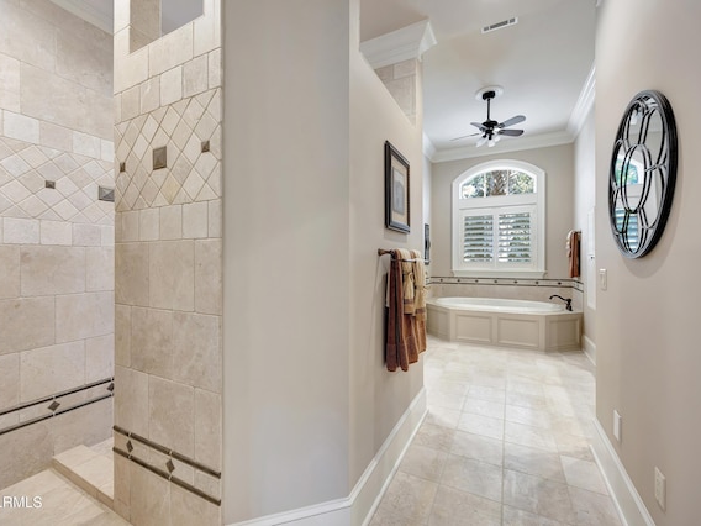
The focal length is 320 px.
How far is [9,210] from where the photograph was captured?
184 cm

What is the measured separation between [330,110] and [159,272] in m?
1.07

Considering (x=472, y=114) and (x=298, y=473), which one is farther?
(x=472, y=114)

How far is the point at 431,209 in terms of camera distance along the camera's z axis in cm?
639

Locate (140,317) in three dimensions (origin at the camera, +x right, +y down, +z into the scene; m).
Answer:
(-1.02, 0.27, 1.49)

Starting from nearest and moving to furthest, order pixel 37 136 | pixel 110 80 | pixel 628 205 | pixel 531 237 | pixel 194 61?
pixel 194 61, pixel 628 205, pixel 37 136, pixel 110 80, pixel 531 237

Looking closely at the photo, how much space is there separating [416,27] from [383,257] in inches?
79.1

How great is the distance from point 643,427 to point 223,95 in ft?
7.60

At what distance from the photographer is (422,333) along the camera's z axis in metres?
2.21

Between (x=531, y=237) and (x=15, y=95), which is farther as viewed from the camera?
(x=531, y=237)

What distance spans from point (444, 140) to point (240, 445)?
567 cm

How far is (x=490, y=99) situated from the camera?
4.22m

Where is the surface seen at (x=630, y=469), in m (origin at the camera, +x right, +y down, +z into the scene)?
(1.37, 1.01, 1.60)

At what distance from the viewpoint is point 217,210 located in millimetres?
1280

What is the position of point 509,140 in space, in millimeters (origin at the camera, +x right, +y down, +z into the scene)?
(2781, -2166, 5668)

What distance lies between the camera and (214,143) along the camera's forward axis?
129 centimetres

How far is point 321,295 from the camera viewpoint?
4.65 feet

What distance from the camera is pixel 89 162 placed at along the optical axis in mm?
2203

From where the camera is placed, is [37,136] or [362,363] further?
[37,136]

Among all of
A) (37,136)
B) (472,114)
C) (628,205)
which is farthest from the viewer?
(472,114)

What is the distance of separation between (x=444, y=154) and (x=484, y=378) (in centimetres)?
429

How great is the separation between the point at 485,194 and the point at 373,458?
18.1 ft

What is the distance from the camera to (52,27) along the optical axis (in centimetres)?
200
